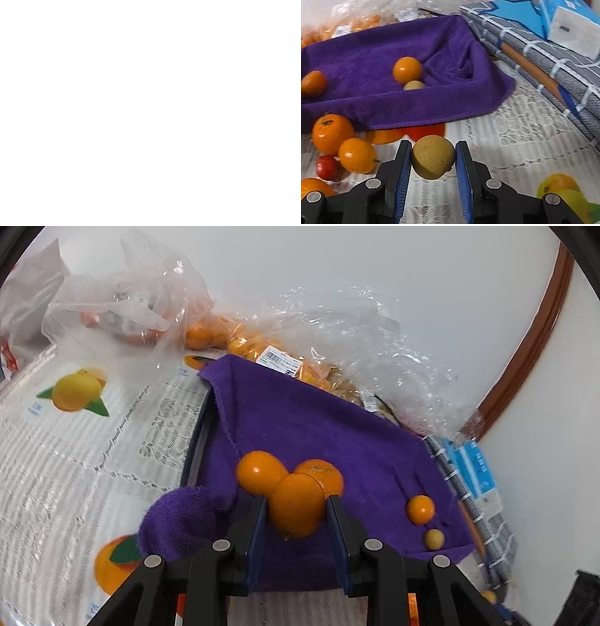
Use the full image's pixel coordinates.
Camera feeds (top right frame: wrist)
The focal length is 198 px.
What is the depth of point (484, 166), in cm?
9.5
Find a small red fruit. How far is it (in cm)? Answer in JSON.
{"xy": [328, 166], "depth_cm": 14.6}
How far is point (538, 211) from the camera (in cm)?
6.2
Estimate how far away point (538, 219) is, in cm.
6.1
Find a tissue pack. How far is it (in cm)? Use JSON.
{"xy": [571, 23], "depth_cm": 20.1}
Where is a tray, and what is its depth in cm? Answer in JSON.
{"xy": [379, 68], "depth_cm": 28.1}
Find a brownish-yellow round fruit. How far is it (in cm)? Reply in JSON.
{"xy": [433, 157], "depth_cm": 10.4}
